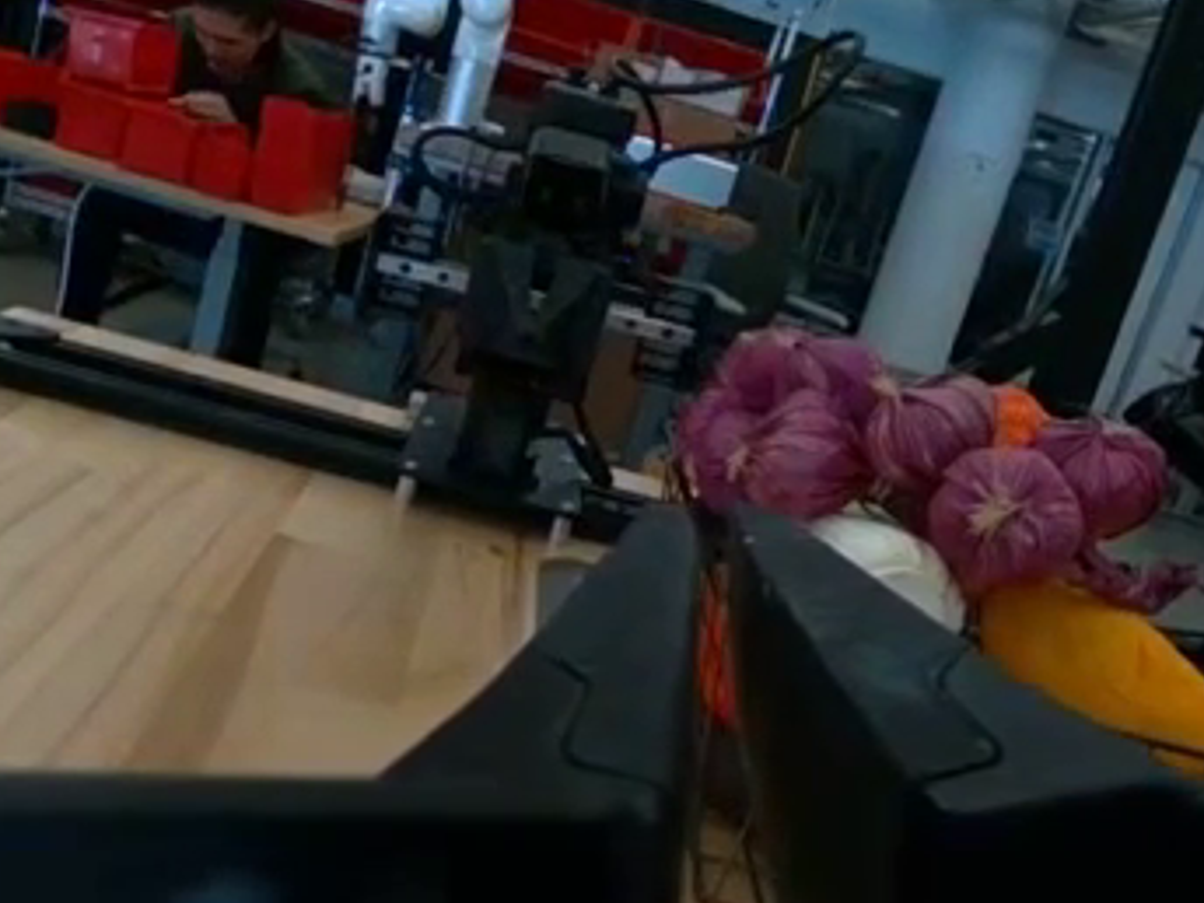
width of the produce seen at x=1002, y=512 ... 5 centimeters
